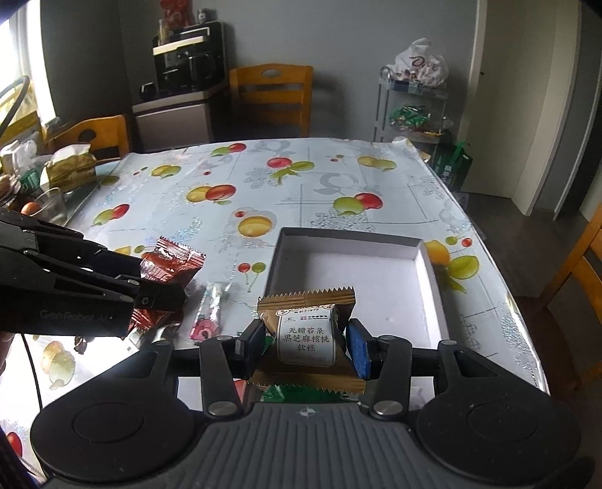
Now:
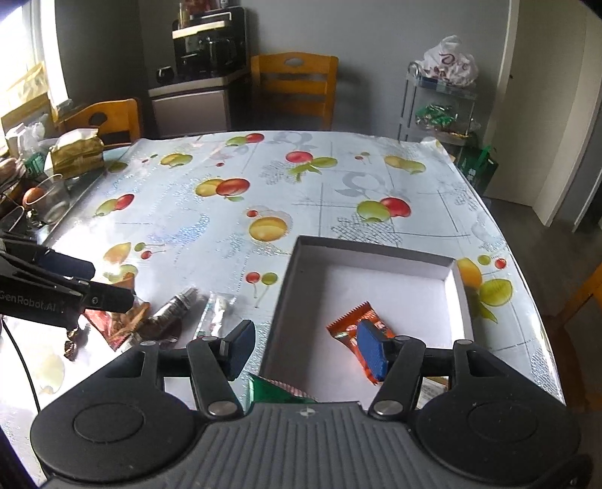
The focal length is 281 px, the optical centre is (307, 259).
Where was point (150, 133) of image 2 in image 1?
[137, 148]
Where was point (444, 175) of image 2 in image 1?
[414, 170]
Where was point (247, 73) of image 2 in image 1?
[226, 86]
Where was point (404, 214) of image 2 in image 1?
[376, 207]
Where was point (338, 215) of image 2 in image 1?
[316, 211]
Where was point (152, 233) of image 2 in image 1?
[150, 237]
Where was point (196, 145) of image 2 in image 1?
[183, 156]
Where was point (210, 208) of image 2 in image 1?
[202, 212]
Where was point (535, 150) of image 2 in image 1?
[510, 143]
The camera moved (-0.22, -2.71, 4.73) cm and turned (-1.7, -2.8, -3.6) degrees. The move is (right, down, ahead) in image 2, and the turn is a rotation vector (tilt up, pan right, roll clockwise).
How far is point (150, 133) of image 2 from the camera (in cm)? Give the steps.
Same point in image 1: (137, 148)
Lens distortion: too large to triangulate
Depth by eye ≈ 115.6 cm
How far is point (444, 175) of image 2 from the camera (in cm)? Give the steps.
Same point in image 1: (414, 170)
Lens distortion: too large to triangulate
Depth by eye ≈ 50.2 cm
